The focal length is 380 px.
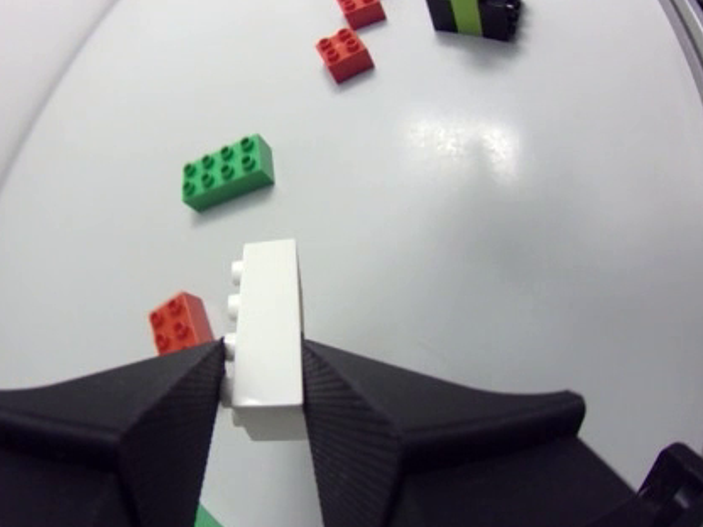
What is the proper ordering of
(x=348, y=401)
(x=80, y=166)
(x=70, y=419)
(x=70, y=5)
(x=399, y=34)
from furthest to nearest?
(x=70, y=5) > (x=80, y=166) > (x=399, y=34) > (x=348, y=401) > (x=70, y=419)

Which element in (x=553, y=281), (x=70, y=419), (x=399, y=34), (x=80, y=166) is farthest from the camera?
(x=80, y=166)

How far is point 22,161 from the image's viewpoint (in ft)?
1.43

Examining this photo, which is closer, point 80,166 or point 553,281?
point 553,281

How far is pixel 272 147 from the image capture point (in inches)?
9.98

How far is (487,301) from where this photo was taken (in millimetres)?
181

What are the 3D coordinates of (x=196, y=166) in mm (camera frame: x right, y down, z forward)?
(-106, -68, 245)

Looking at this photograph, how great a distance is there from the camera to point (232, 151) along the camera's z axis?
23.6 centimetres

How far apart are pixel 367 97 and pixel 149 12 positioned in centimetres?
45.5

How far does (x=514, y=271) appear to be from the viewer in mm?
181

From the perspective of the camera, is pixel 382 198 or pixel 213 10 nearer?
pixel 382 198

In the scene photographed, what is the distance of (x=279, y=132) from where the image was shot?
25.6 cm

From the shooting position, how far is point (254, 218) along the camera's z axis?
0.24m

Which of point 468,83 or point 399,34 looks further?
point 399,34

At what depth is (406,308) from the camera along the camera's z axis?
0.19 metres

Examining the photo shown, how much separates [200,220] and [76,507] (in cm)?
24.4

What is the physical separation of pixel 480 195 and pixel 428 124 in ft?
0.19

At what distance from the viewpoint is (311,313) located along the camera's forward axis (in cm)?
20.6

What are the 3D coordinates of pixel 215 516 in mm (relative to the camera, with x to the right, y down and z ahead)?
(-69, 150, 179)

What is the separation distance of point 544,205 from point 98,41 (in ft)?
2.32

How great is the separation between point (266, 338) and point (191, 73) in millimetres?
316

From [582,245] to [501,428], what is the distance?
16.5 cm

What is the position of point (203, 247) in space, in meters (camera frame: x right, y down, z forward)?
(-0.099, -0.011, 0.244)
